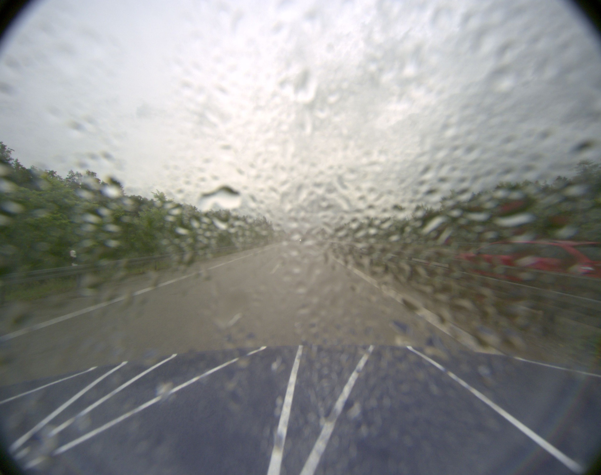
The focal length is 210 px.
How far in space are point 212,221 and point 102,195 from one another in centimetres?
4185

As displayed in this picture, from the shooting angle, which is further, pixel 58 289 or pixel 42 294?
pixel 58 289

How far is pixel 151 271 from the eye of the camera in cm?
1222

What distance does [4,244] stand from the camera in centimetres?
820

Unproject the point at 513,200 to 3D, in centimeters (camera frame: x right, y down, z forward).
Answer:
(1887, -349, 1878)

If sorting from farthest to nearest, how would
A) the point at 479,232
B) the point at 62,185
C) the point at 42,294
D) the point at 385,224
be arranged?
the point at 385,224 → the point at 479,232 → the point at 62,185 → the point at 42,294

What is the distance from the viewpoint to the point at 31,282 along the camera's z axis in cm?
626

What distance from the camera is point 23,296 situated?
720 centimetres

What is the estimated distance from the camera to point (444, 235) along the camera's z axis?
95.2ft

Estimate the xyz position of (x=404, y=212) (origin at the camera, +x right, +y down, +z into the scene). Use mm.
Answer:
(19744, -5334, 40571)

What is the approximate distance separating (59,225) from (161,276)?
15.9 ft

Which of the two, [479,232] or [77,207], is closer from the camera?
[77,207]

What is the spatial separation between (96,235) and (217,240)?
14.7 meters

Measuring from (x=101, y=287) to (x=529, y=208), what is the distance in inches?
1189

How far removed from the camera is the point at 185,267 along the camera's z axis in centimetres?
1351

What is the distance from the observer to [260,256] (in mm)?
19177

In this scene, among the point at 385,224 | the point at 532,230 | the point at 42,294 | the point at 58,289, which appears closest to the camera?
the point at 42,294

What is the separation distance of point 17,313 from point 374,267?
39.4ft

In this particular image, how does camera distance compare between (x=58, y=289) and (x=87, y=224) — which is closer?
(x=58, y=289)

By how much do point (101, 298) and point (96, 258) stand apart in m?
6.65

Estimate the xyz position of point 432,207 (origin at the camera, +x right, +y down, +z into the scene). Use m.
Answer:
(20.34, -5.05, 32.80)

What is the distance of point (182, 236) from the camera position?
18678mm

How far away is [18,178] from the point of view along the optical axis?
32.7 metres
